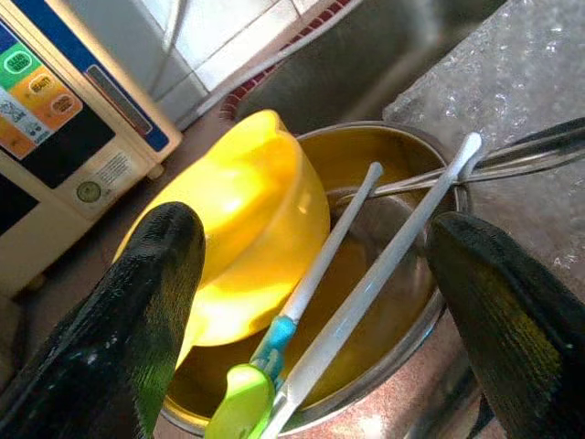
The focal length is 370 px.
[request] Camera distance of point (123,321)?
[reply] 0.061 m.
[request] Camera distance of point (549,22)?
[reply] 0.163 m.
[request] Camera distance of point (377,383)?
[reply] 0.113 m.
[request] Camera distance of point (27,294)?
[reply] 0.324 m.
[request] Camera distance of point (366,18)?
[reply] 0.504 m.
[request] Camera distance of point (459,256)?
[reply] 0.084 m.
